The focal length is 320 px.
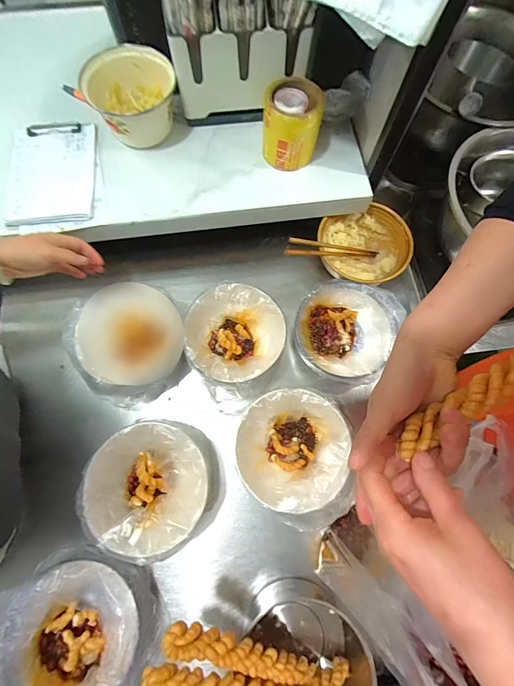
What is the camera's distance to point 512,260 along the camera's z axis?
0.30 m

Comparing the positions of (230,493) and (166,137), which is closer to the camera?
(230,493)

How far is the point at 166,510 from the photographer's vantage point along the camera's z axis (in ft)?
1.52

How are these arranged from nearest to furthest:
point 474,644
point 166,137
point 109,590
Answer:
point 474,644 → point 109,590 → point 166,137

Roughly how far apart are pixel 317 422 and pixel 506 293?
0.32m

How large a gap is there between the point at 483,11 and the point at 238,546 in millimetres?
1127

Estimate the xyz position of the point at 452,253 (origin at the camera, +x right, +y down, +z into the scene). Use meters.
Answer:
(0.379, -0.174, 0.619)

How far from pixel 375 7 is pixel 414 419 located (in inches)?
18.12

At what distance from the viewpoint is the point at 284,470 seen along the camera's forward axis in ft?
1.72

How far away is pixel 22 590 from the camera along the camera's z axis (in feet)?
1.45

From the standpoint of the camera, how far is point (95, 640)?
0.44 m

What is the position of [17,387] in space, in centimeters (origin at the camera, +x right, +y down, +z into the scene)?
(-43.4, 8.0, 57.8)

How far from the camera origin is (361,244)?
2.181ft

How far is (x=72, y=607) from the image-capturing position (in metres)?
0.46

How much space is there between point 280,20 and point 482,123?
39.9 cm

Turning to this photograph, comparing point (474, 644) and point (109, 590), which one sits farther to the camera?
point (109, 590)

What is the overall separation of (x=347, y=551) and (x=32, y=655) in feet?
1.48

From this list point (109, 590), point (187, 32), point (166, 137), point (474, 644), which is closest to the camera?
point (474, 644)

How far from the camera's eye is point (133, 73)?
23.36 inches

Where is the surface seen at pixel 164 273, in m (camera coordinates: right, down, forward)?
(-0.210, -0.157, 0.722)

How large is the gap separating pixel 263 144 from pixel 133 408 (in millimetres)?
536

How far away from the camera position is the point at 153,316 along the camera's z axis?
58.7 centimetres

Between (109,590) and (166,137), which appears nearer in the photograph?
(109,590)
